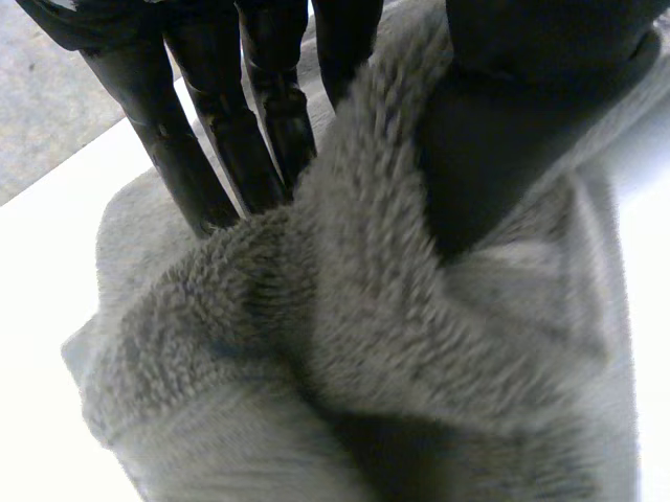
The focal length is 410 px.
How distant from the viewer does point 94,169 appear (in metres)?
0.447

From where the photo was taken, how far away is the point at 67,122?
51.8 centimetres

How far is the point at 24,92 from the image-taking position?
1.587 feet

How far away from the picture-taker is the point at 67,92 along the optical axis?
50.6 centimetres

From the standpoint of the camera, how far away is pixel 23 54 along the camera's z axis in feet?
1.544

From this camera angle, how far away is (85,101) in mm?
520

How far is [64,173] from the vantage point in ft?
1.591
